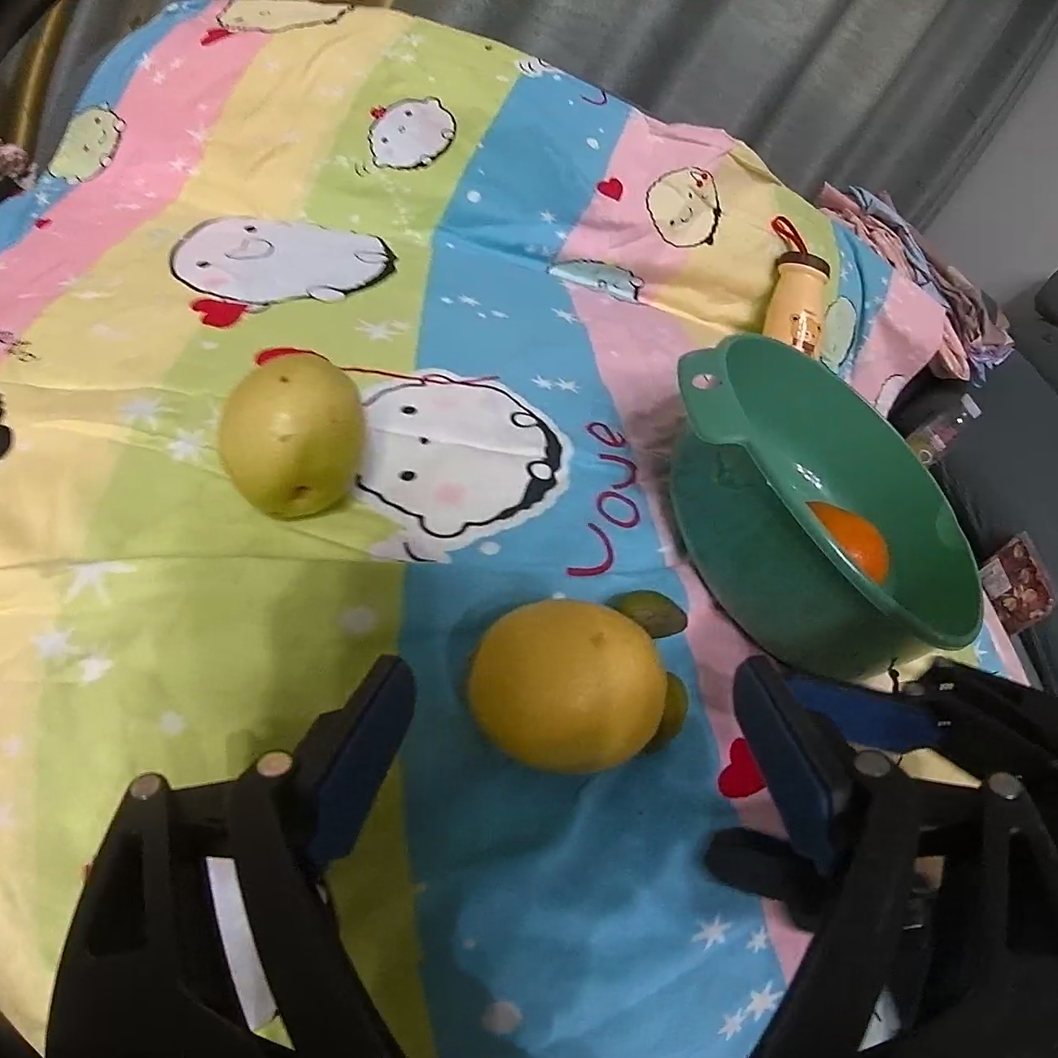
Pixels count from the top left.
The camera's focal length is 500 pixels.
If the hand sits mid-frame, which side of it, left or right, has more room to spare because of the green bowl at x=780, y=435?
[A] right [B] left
[B]
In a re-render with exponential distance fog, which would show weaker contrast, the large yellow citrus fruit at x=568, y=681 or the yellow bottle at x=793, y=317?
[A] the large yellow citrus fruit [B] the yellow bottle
[B]
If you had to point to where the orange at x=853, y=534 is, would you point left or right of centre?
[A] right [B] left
[A]
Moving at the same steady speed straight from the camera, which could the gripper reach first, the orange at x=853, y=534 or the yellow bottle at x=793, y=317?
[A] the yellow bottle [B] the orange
[B]
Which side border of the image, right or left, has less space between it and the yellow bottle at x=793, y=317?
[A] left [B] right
[B]
